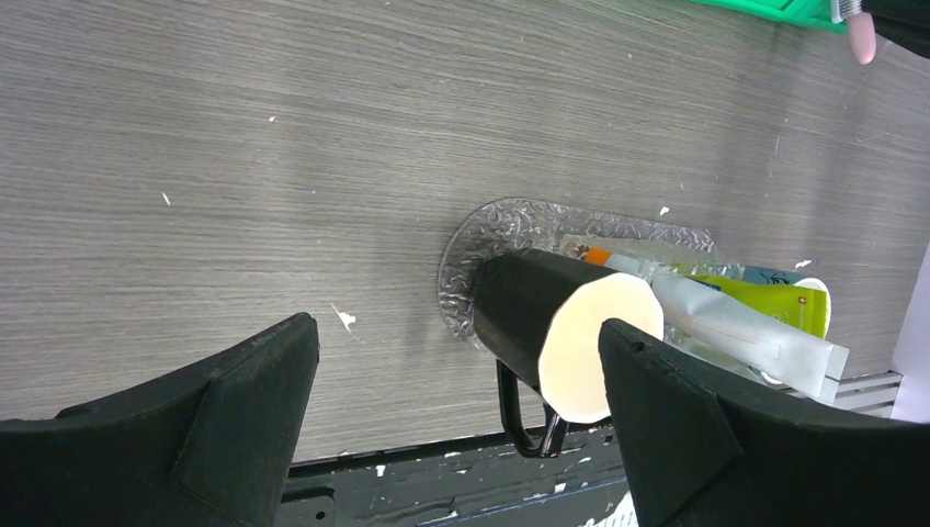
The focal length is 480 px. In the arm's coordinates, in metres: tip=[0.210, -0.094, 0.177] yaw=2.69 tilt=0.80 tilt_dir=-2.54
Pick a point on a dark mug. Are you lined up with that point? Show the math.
Dark mug: pixel (571, 346)
Spot straight below the gripper: (341, 247)
Offset right in the picture ≈ 0.089 m
Offset up in the picture ≈ -0.041 m
Picture right, in the arm's axes = (cos(yaw), sin(yaw)) = (cos(2.69), sin(2.69)) = (-0.900, 0.436)
Picture up, in the arm's axes = (-sin(yaw), cos(yaw)) = (-0.436, -0.900)
Move = offset right × picture right + offset up × picture up = 0.089 × (-0.900, 0.436) + (-0.041) × (-0.436, -0.900) = (-0.062, 0.076) m
Target = tip + move = (0.210, -0.094) + (-0.062, 0.076) = (0.148, -0.018) m
Length of the move = √((-0.062)² + 0.076²) = 0.098 m
Lined up (within 0.02 m)? 0.098 ≥ 0.02, so no
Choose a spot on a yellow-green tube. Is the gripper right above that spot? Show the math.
Yellow-green tube: pixel (772, 302)
Spot straight below the gripper: (341, 247)
Offset right in the picture ≈ 0.221 m
Offset up in the picture ≈ -0.030 m
Picture right, in the arm's axes = (cos(yaw), sin(yaw)) = (cos(2.69), sin(2.69)) = (-0.900, 0.436)
Picture up, in the arm's axes = (-sin(yaw), cos(yaw)) = (-0.436, -0.900)
Move = offset right × picture right + offset up × picture up = 0.221 × (-0.900, 0.436) + (-0.030) × (-0.436, -0.900) = (-0.186, 0.123) m
Target = tip + move = (0.210, -0.094) + (-0.186, 0.123) = (0.024, 0.029) m
Length of the move = √((-0.186)² + 0.123²) = 0.223 m
Lined up (within 0.02 m)? 0.223 ≥ 0.02, so no
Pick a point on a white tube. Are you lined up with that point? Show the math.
White tube: pixel (736, 331)
Spot straight below the gripper: (341, 247)
Offset right in the picture ≈ 0.195 m
Offset up in the picture ≈ -0.044 m
Picture right, in the arm's axes = (cos(yaw), sin(yaw)) = (cos(2.69), sin(2.69)) = (-0.900, 0.436)
Picture up, in the arm's axes = (-sin(yaw), cos(yaw)) = (-0.436, -0.900)
Move = offset right × picture right + offset up × picture up = 0.195 × (-0.900, 0.436) + (-0.044) × (-0.436, -0.900) = (-0.156, 0.125) m
Target = tip + move = (0.210, -0.094) + (-0.156, 0.125) = (0.054, 0.031) m
Length of the move = √((-0.156)² + 0.125²) = 0.200 m
Lined up (within 0.02 m)? 0.200 ≥ 0.02, so no
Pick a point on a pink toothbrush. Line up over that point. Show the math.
Pink toothbrush: pixel (862, 37)
Spot straight below the gripper: (341, 247)
Offset right in the picture ≈ 0.388 m
Offset up in the picture ≈ 0.146 m
Picture right, in the arm's axes = (cos(yaw), sin(yaw)) = (cos(2.69), sin(2.69)) = (-0.900, 0.436)
Picture up, in the arm's axes = (-sin(yaw), cos(yaw)) = (-0.436, -0.900)
Move = offset right × picture right + offset up × picture up = 0.388 × (-0.900, 0.436) + 0.146 × (-0.436, -0.900) = (-0.413, 0.038) m
Target = tip + move = (0.210, -0.094) + (-0.413, 0.038) = (-0.203, -0.056) m
Length of the move = √((-0.413)² + 0.038²) = 0.415 m
Already lined up (within 0.02 m)? 0.415 ≥ 0.02, so no
